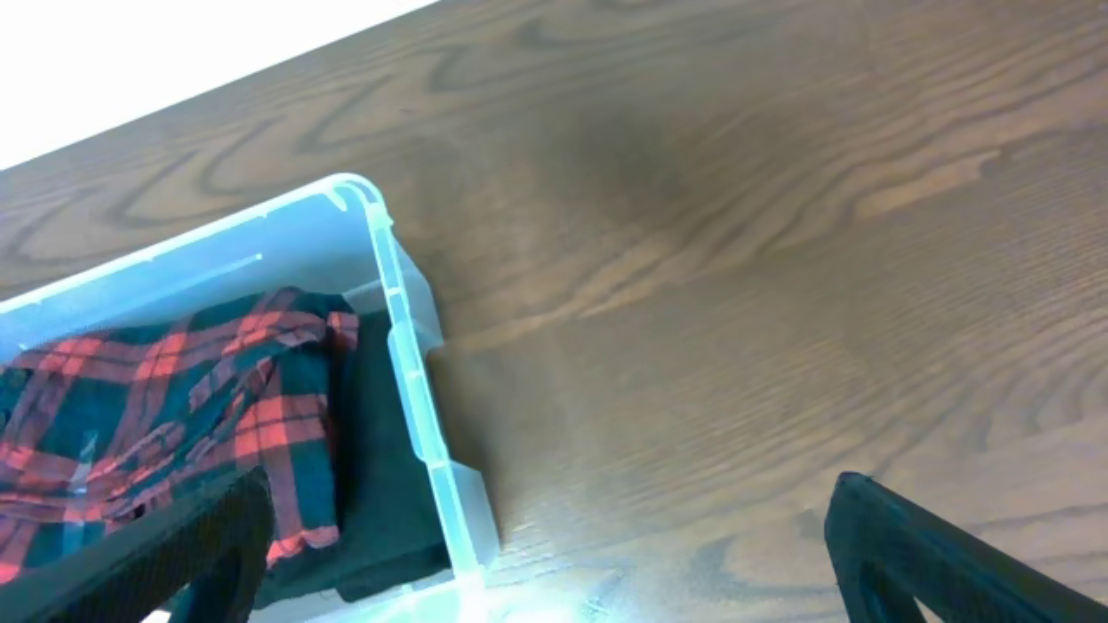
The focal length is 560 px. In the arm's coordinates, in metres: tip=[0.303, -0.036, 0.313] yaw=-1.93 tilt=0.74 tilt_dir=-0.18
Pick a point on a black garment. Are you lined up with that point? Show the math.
Black garment: pixel (386, 552)
Where the gripper would land if lowered vertically: (622, 489)
Offset right in the image ~ -0.141 m
Offset up in the image ~ -0.039 m
Image right, in the arm's axes = (cos(yaw), sin(yaw)) = (cos(-1.93), sin(-1.93)) = (-0.352, -0.936)
Image up, in the arm's axes = (-sin(yaw), cos(yaw)) = (0.936, -0.352)
Move = offset right * image right + offset up * image up = -0.141 * (-0.352, -0.936) + (-0.039) * (0.936, -0.352) = (0.013, 0.146) m
New position = tip + move = (0.303, -0.036) + (0.013, 0.146) = (0.316, 0.110) m
Length of the move = sqrt(0.013**2 + 0.146**2) = 0.147 m
Lined up (within 0.02 m)? 0.147 >= 0.02, so no
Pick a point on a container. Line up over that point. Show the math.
Container: pixel (309, 241)
Where the gripper would land if lowered vertically: (622, 489)
Offset right in the image ~ -0.203 m
Offset up in the image ~ 0.159 m
Image right, in the arm's axes = (cos(yaw), sin(yaw)) = (cos(-1.93), sin(-1.93)) = (-0.352, -0.936)
Image up, in the arm's axes = (-sin(yaw), cos(yaw)) = (0.936, -0.352)
Move = offset right * image right + offset up * image up = -0.203 * (-0.352, -0.936) + 0.159 * (0.936, -0.352) = (0.220, 0.134) m
New position = tip + move = (0.303, -0.036) + (0.220, 0.134) = (0.523, 0.098) m
Length of the move = sqrt(0.220**2 + 0.134**2) = 0.258 m
Already lined up (within 0.02 m)? 0.258 >= 0.02, so no
